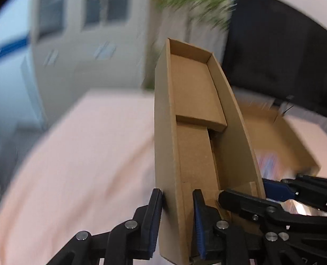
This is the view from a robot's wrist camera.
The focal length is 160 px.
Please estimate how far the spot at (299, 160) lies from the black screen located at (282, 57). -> 71.0 cm
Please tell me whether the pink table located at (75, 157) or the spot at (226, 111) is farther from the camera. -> the pink table located at (75, 157)
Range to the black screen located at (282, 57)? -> 72.6 cm
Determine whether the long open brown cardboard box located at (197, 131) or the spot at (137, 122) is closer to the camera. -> the long open brown cardboard box located at (197, 131)
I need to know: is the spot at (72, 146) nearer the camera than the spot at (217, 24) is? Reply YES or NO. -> YES
